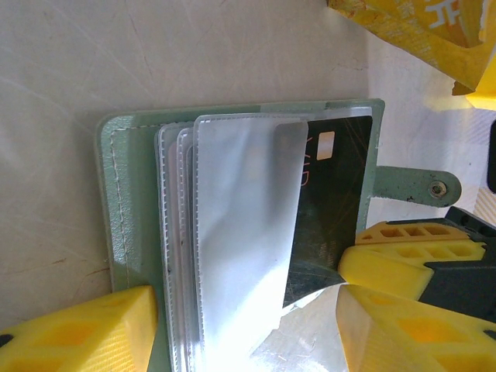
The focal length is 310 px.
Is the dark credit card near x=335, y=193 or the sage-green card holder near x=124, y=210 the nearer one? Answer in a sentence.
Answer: Between the dark credit card near x=335, y=193 and the sage-green card holder near x=124, y=210, the lens is nearest to the sage-green card holder.
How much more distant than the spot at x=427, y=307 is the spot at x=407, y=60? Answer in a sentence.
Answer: The distance from the camera to the spot at x=407, y=60 exceeds that to the spot at x=427, y=307 by 13.7cm.
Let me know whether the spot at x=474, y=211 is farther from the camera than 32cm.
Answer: yes
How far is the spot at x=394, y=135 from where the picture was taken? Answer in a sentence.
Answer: Judging by eye, the spot at x=394, y=135 is 22.0cm from the camera.
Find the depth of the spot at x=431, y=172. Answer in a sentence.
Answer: The spot at x=431, y=172 appears at a camera distance of 17.3cm.
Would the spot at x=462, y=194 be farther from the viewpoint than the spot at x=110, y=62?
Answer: yes
